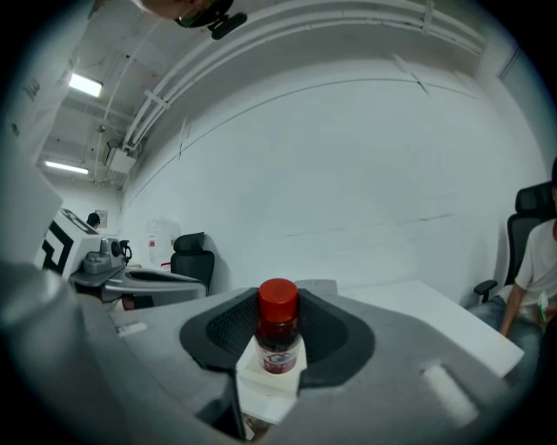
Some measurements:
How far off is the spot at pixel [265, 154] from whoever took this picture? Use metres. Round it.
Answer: Approximately 0.83 metres.
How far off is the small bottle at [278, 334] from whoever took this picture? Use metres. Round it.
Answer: Approximately 0.10 metres.
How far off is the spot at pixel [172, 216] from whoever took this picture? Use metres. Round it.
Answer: Approximately 1.21 metres.
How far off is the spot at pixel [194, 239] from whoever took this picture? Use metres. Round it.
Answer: Approximately 0.90 metres.
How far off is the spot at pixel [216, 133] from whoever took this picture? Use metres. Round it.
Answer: Approximately 1.05 metres.
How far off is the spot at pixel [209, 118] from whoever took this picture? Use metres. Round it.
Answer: Approximately 1.14 metres.
